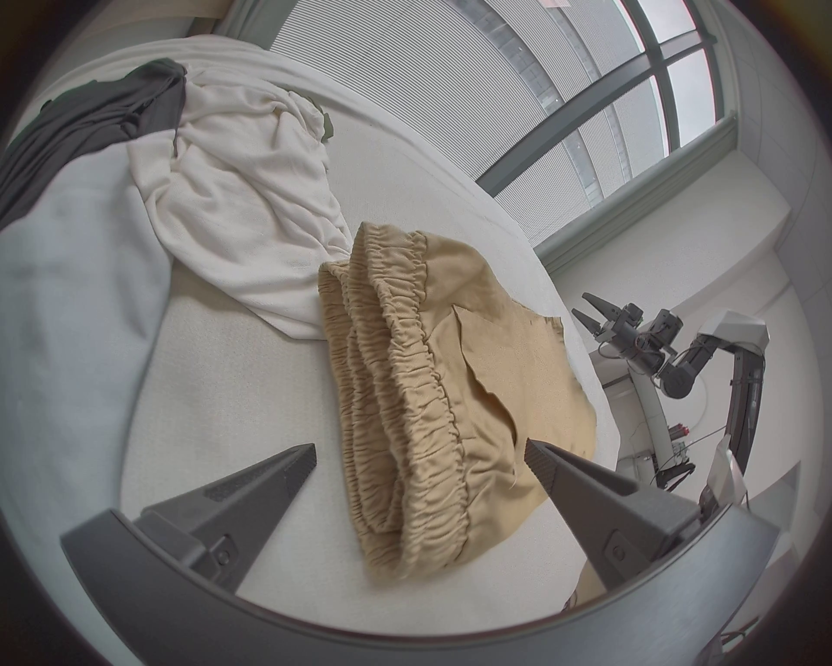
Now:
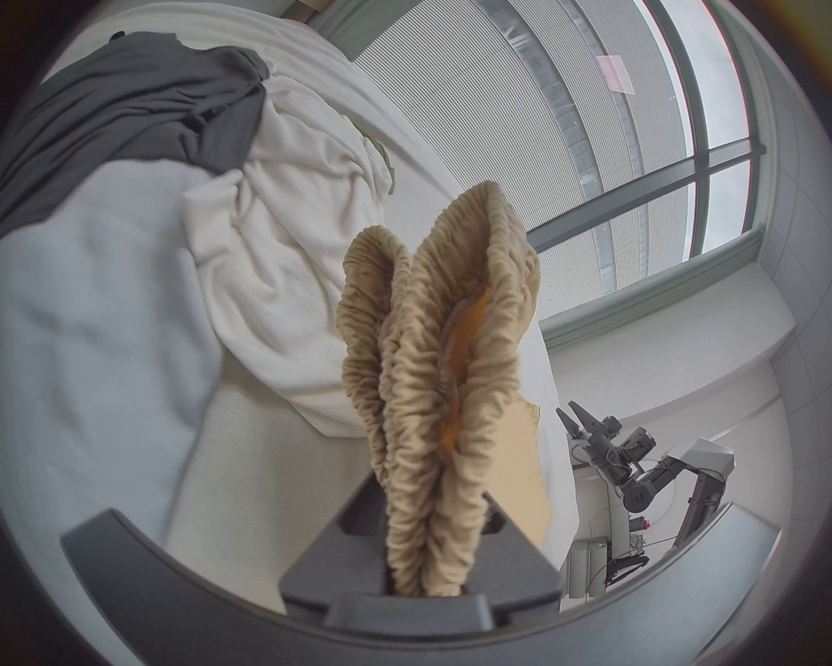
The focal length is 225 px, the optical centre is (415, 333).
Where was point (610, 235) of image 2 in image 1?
[582, 144]
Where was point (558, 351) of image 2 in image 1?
[560, 274]
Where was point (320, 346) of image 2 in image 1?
[271, 252]
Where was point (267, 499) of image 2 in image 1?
[231, 408]
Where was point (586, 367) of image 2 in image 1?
[592, 285]
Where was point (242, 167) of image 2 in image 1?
[175, 129]
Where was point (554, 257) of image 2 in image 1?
[532, 177]
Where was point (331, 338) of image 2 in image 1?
[282, 244]
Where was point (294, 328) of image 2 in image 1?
[239, 233]
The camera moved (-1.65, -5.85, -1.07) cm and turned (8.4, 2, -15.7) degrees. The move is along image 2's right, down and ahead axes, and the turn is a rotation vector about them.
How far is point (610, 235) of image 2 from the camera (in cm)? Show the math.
Match in image 1: (582, 144)
Lens distortion: too large to triangulate
Estimated depth ≈ 110.5 cm
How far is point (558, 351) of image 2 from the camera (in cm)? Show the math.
Match in image 1: (560, 274)
Lens distortion: too large to triangulate
Estimated depth ≈ 183.9 cm
